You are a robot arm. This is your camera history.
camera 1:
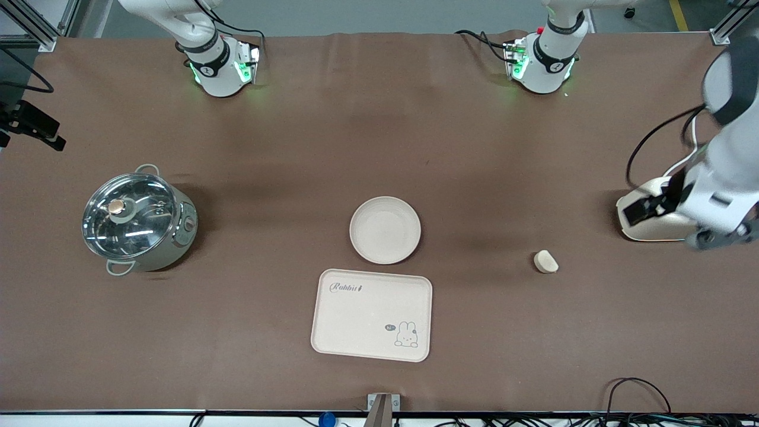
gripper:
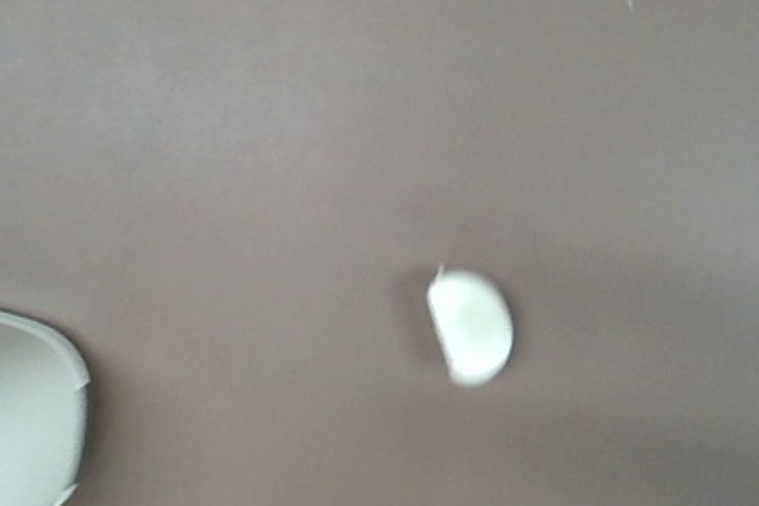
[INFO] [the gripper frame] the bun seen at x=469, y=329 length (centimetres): 7.2
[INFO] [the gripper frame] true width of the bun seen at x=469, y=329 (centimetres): 4.8
